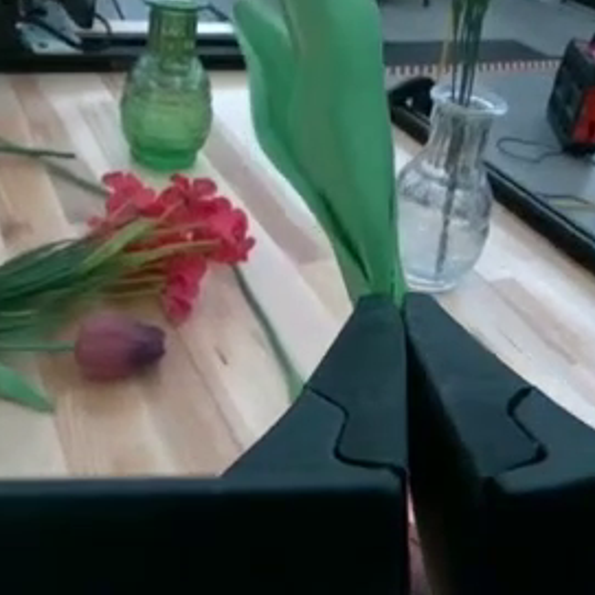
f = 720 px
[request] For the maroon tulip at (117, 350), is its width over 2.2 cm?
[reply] yes
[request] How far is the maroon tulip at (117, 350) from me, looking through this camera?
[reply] 36.3 cm
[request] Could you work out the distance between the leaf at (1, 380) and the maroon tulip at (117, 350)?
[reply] 5.8 cm
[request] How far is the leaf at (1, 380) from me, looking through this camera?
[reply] 35.3 cm
